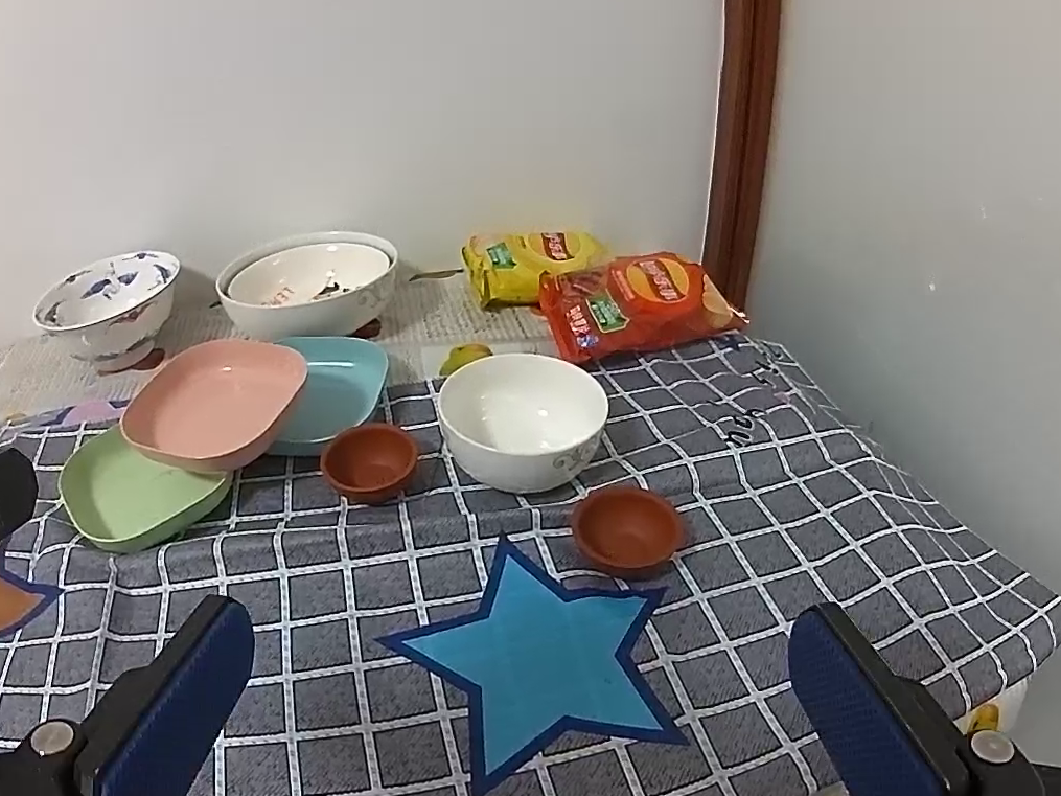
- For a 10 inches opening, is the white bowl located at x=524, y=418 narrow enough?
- yes
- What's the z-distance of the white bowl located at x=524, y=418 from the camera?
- 0.506 meters, roughly.
